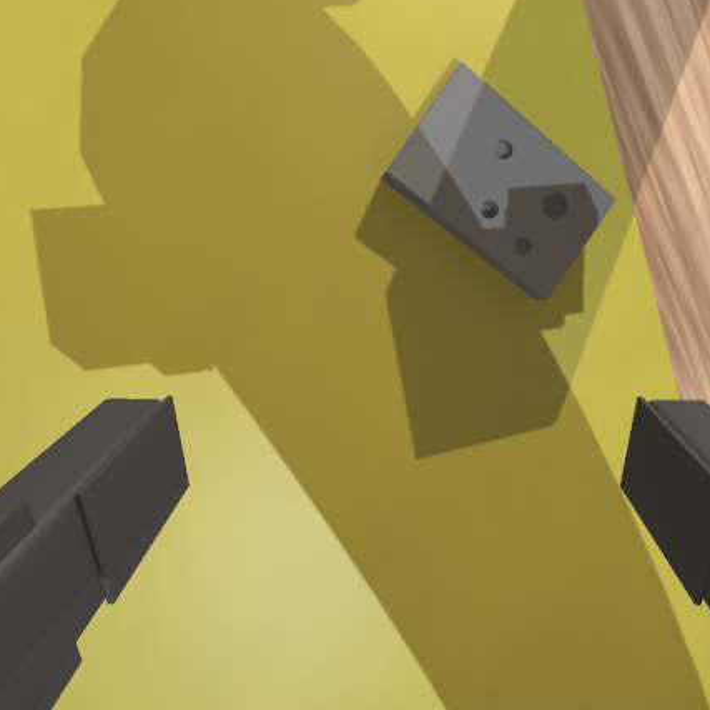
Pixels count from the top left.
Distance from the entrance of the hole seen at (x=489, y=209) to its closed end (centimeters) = 0.6
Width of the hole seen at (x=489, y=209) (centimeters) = 0.5
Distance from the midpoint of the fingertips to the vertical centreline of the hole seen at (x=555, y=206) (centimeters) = 7.8
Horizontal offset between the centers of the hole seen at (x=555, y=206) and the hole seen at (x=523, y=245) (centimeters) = 1.5
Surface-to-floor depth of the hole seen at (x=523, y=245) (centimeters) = 0.4
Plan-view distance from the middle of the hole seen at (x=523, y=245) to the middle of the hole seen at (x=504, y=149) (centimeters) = 2.8
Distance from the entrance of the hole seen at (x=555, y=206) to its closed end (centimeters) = 0.5
